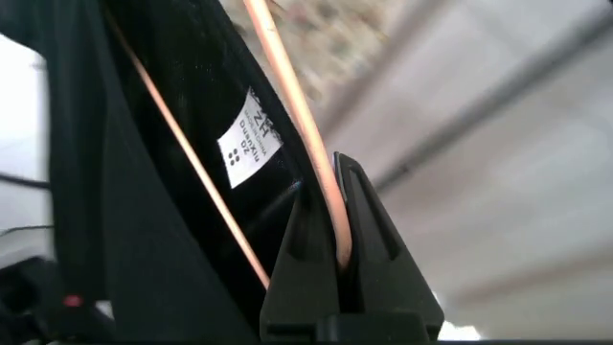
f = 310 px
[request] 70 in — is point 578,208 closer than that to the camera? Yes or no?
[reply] yes
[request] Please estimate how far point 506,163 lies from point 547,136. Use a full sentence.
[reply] A string stretched from point 506,163 to point 547,136 would measure 5 in.
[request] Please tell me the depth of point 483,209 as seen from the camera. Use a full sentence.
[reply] Looking through the camera, point 483,209 is about 37 in away.
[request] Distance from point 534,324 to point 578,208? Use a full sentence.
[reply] A straight line from point 578,208 to point 534,324 would be 20 in long.
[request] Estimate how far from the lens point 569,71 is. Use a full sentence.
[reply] The distance from the camera to point 569,71 is 26 in.
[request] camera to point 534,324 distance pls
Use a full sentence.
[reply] Point 534,324 sits 41 in from the camera.
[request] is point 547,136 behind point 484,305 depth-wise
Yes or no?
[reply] no
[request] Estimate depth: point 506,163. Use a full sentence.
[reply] In camera coordinates, point 506,163 has a depth of 33 in.
